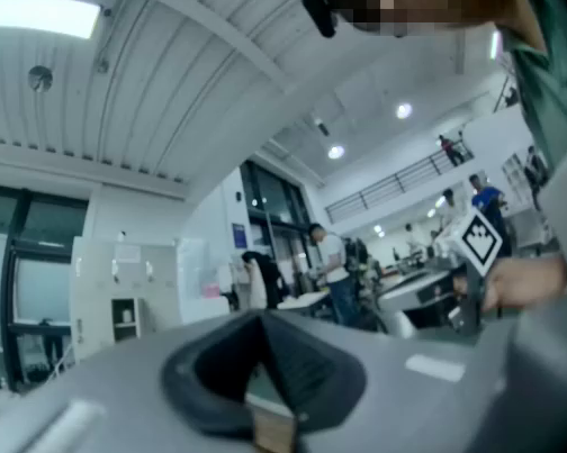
> What's the length of the vector from the surface at (302, 236) to the surface at (300, 207)?
1.31 m
> What's nearer the camera in this picture, the surface at (204, 209) or the surface at (297, 152)?
the surface at (204, 209)
> Distance of the surface at (268, 152) relative to the surface at (388, 128)?
4.53 m
> distance camera the surface at (302, 236)
5.36 m
> Which lies at the greater depth: the surface at (300, 214) or the surface at (268, 152)?
the surface at (300, 214)
